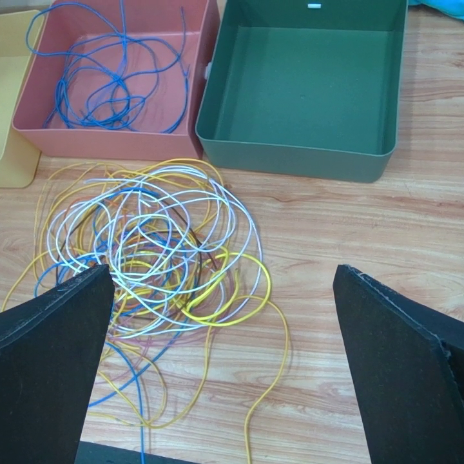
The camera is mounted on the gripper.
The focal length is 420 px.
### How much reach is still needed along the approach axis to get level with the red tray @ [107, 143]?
10.4 in

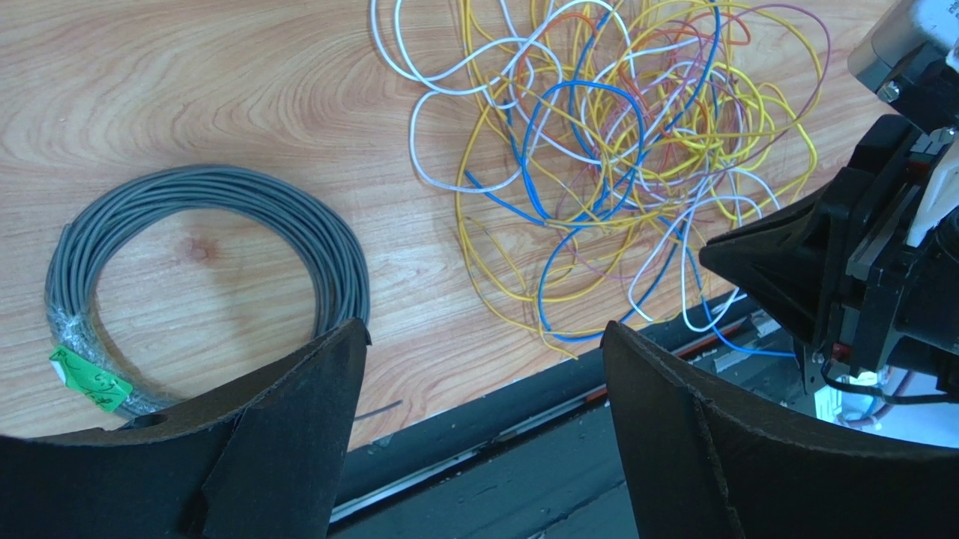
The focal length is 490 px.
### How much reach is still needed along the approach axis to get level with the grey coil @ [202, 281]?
1.9 in

